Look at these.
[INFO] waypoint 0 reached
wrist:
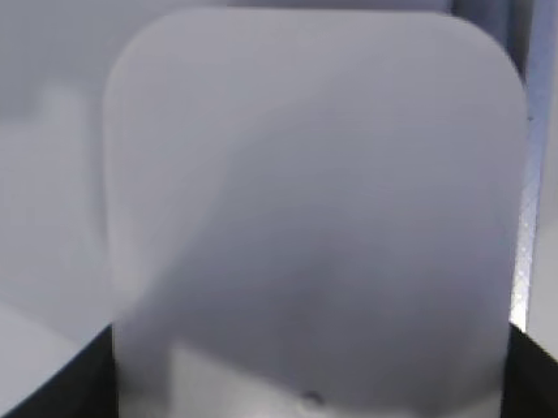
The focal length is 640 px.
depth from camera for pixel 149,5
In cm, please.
12.7 cm

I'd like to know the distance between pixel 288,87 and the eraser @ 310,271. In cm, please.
2.7 cm

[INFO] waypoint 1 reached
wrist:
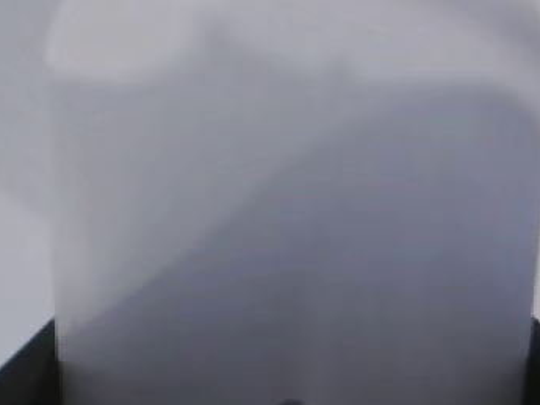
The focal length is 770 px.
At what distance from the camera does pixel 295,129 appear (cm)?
10.5 cm

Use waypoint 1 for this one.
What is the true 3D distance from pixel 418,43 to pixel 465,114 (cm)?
1.2 cm

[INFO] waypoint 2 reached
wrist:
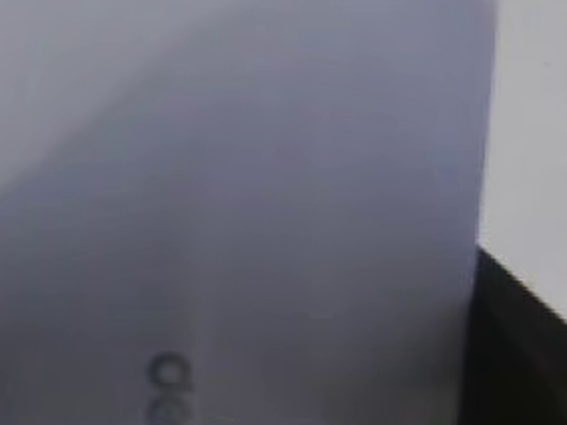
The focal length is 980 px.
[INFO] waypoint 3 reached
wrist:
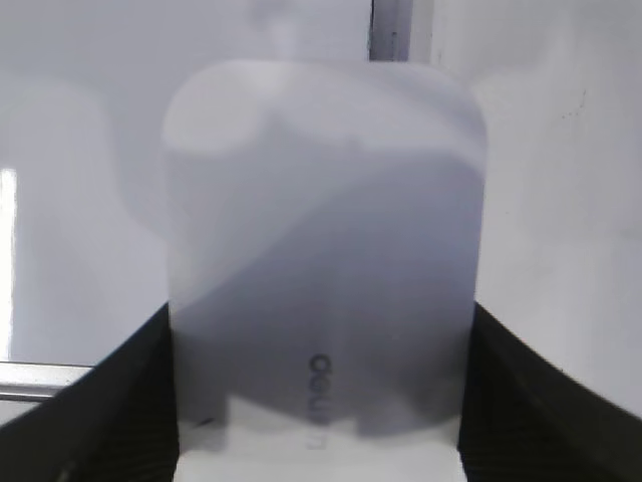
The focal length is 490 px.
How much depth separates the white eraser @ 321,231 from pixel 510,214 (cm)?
14.1 cm

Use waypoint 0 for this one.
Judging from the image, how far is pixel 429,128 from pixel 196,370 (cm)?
5.1 cm

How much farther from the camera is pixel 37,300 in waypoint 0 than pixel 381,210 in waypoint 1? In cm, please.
4.0 cm

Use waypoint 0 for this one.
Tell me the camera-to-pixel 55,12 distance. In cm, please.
12.8 cm

